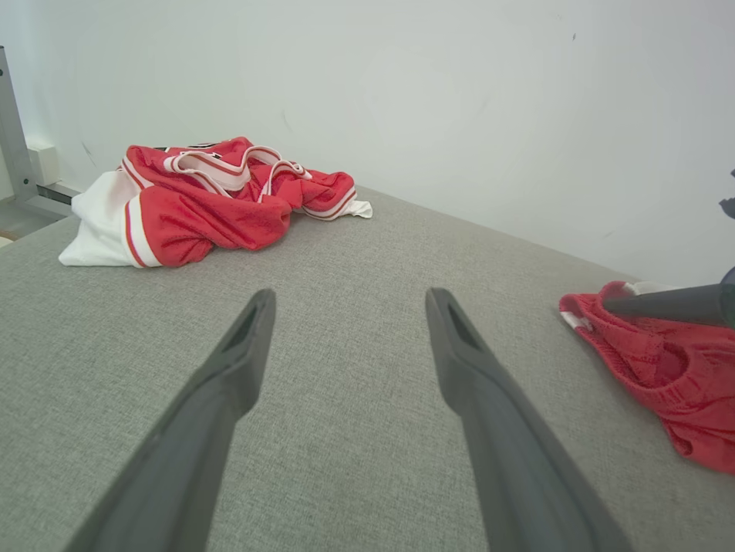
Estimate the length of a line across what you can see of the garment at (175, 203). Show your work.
Actual size: about 24.8 cm
Endpoints: (74, 212), (355, 189)
Size in pixels = sqrt((355 - 74)^2 + (212 - 189)^2) = 282 px
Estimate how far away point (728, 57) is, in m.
0.453
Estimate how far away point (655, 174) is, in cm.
54.3
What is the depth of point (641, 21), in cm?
46.5
